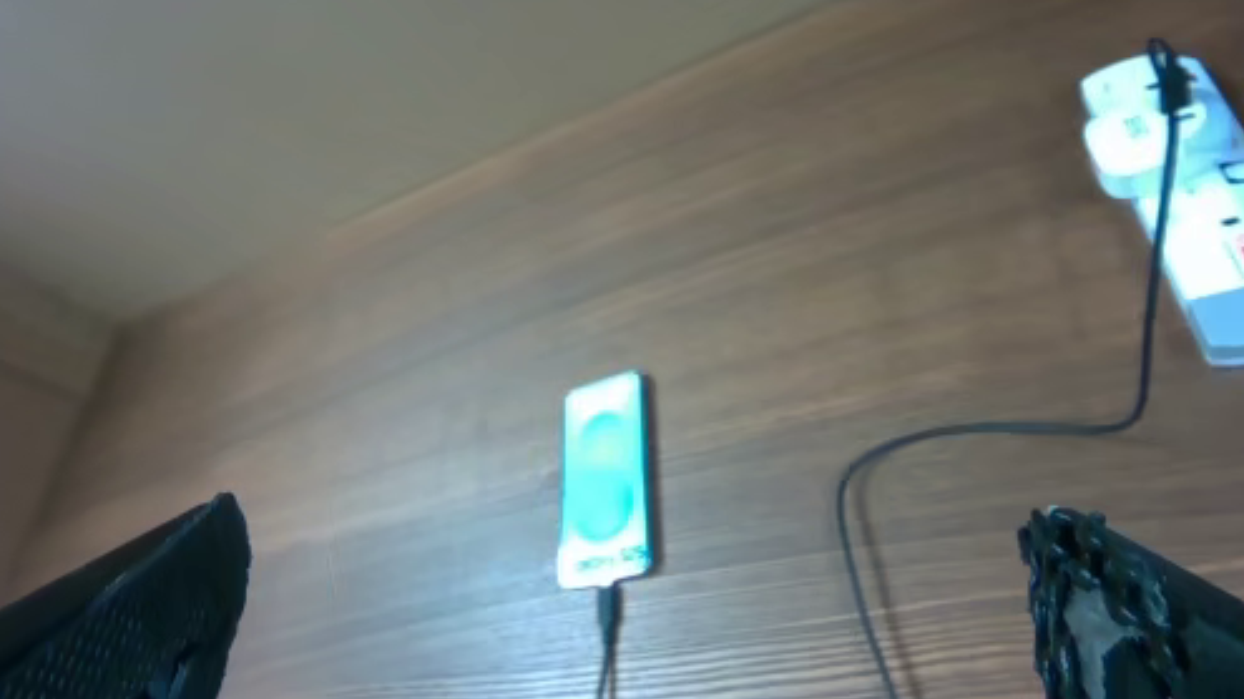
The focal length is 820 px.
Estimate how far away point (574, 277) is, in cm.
70.3
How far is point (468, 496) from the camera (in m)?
0.63
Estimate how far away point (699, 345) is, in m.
0.60
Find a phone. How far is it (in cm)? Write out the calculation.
Location: (606, 504)
Edge pixels: (605, 380), (605, 584)
Apparent size = 584 − 380 = 204 px
Real size ≈ 14.4 cm
Distance from the camera = focal length × real size ÷ apparent size = 820 × 14.4 ÷ 204 = 57.9 cm
